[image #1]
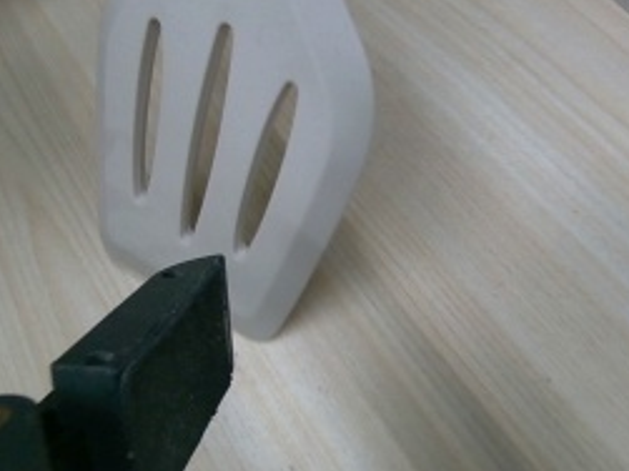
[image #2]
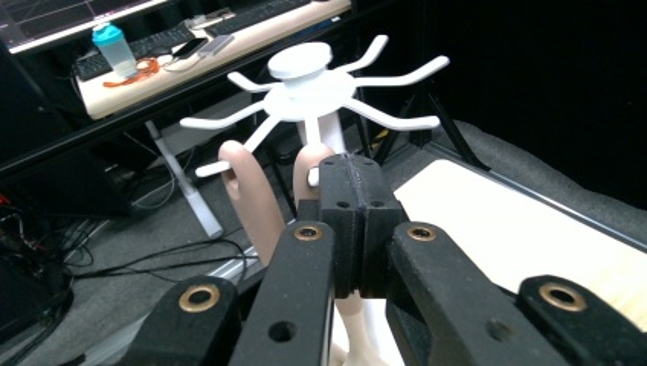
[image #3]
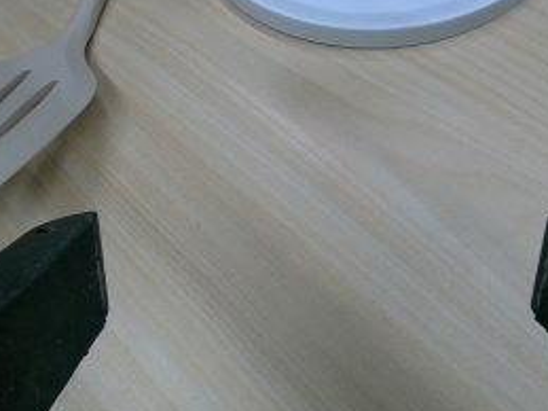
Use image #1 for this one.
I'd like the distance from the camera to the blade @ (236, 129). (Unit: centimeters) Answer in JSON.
{"estimate_cm": 13.8}
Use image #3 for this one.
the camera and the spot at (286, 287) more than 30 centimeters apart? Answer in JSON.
{"estimate": false}
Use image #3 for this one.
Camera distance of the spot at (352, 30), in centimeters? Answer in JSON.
{"estimate_cm": 22.2}
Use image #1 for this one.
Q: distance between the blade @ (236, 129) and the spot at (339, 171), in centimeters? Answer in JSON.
{"estimate_cm": 2.8}
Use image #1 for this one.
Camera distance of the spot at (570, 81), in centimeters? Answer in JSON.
{"estimate_cm": 15.7}
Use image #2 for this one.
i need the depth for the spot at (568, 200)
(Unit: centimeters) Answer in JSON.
{"estimate_cm": 127.9}
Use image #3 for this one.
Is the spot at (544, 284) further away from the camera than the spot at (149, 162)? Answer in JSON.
{"estimate": false}
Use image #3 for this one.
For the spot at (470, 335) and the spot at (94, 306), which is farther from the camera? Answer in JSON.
{"estimate": "spot at (470, 335)"}
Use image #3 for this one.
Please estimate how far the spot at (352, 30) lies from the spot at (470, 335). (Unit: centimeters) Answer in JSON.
{"estimate_cm": 14.7}
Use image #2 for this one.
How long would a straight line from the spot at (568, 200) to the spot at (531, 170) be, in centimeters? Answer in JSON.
{"estimate_cm": 19.6}
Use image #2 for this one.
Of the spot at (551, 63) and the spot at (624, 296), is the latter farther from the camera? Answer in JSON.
{"estimate": false}
